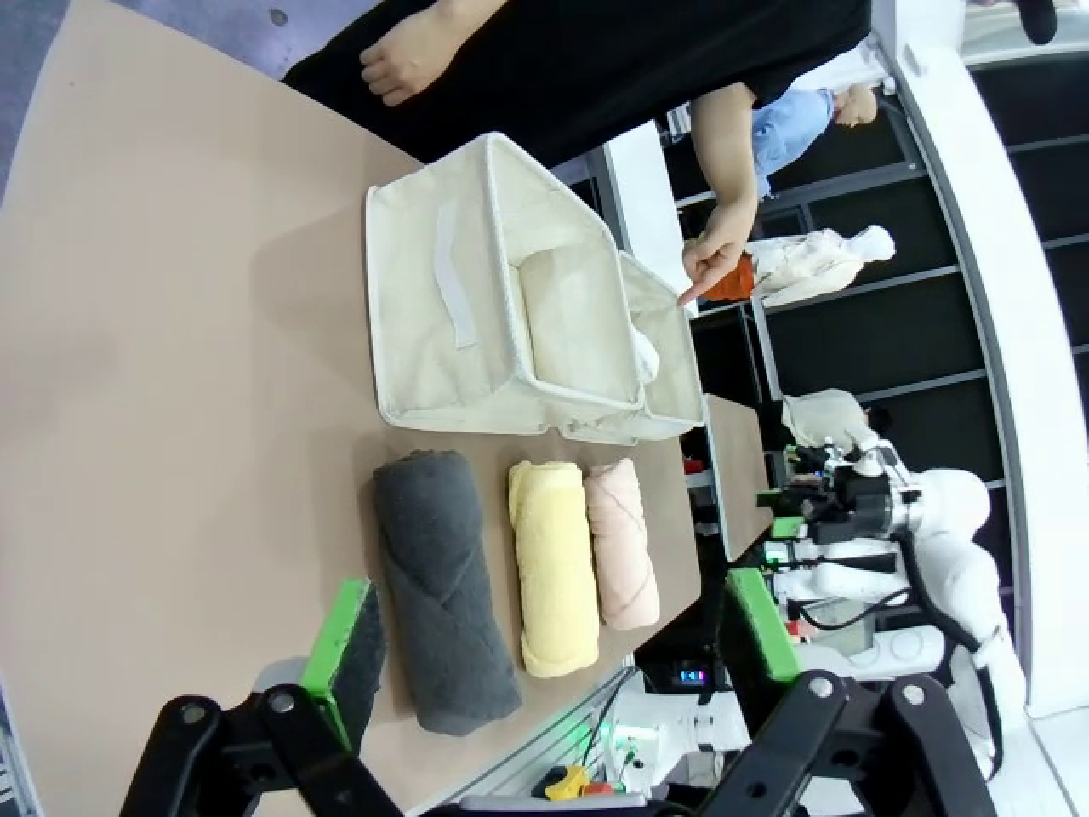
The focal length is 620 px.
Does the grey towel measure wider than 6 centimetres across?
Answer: Yes.
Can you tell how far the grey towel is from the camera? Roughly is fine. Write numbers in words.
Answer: Forty-two centimetres.
